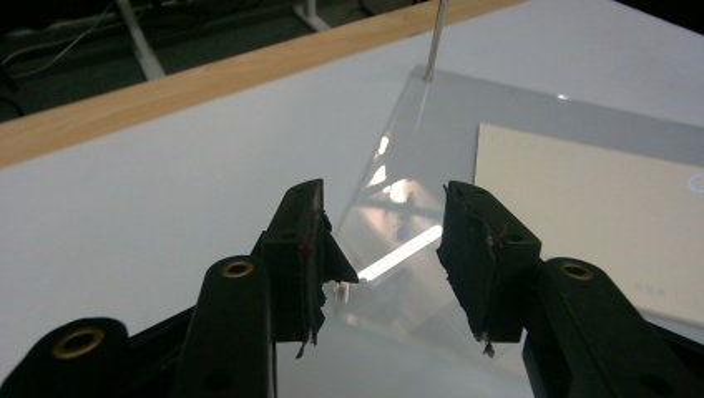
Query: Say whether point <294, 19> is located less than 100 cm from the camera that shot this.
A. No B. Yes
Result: A
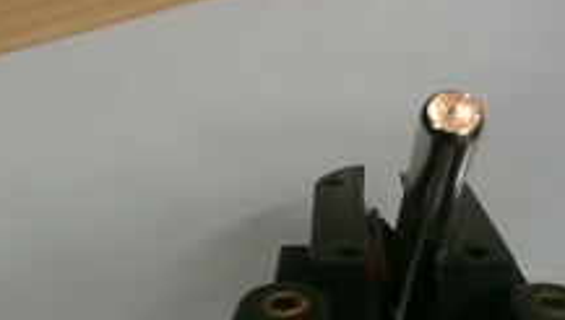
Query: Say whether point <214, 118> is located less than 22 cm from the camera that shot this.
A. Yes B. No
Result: A
